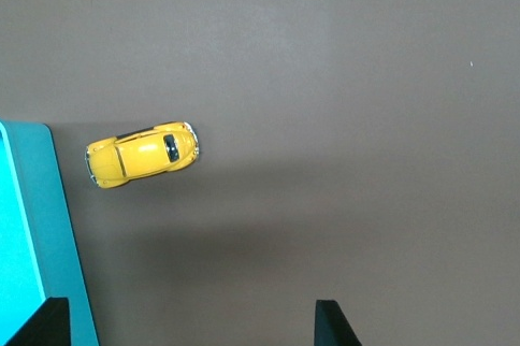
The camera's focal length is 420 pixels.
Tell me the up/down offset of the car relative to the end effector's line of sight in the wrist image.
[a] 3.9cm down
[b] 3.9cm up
[b]
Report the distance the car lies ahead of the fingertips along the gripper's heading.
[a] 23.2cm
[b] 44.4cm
[a]
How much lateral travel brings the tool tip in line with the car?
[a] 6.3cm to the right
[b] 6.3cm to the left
[b]
